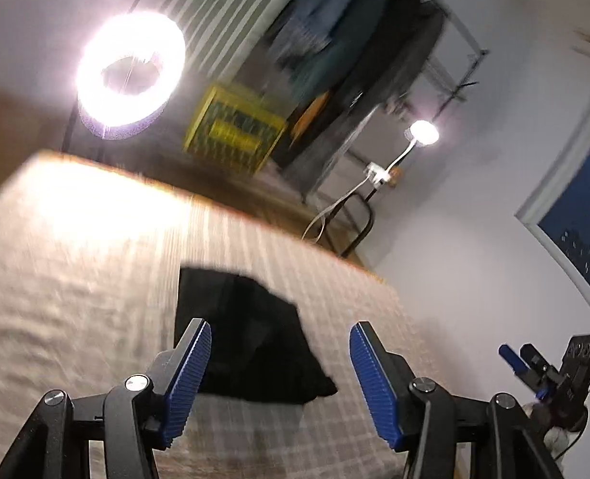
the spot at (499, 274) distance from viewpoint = 1246mm
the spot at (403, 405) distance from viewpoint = 72mm
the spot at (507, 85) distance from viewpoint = 1418mm
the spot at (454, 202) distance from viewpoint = 1621mm
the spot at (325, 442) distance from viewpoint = 400mm
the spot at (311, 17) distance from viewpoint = 724mm
